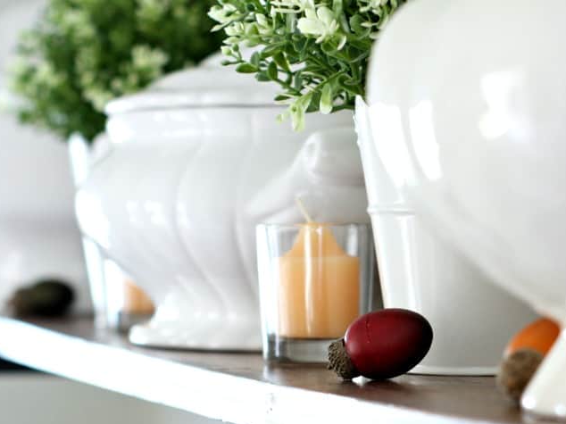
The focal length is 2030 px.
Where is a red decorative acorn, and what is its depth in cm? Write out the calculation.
Pixel: (381, 345)
Endpoints: (328, 363), (431, 328)
Apparent span = sqrt((431 - 328)^2 + (363 - 328)^2) = 109 px
True span: about 4.7 cm
Distance from the camera = focal length * true span / apparent span = 2030 * 4.7 / 109 = 87.5 cm
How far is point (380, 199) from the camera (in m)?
0.953
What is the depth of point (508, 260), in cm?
76.7
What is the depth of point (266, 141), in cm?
114.6
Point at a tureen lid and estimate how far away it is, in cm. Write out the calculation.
Pixel: (198, 90)
Endpoints: (107, 104), (273, 83)
Apparent span = sqrt((273 - 107)^2 + (104 - 83)^2) = 167 px
True span: about 9.7 cm
Distance from the camera = focal length * true span / apparent span = 2030 * 9.7 / 167 = 117.9 cm
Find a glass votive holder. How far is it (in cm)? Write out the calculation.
Pixel: (312, 286)
Endpoints: (285, 360), (336, 225)
Apparent span = sqrt((336 - 285)^2 + (360 - 225)^2) = 144 px
True span: about 7.3 cm
Distance from the camera = focal length * true span / apparent span = 2030 * 7.3 / 144 = 102.9 cm
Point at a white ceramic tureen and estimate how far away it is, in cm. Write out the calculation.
Pixel: (210, 198)
Endpoints: (131, 337), (273, 89)
Apparent span = sqrt((273 - 131)^2 + (337 - 89)^2) = 286 px
True span: about 16.5 cm
Distance from the camera = focal length * true span / apparent span = 2030 * 16.5 / 286 = 117.1 cm
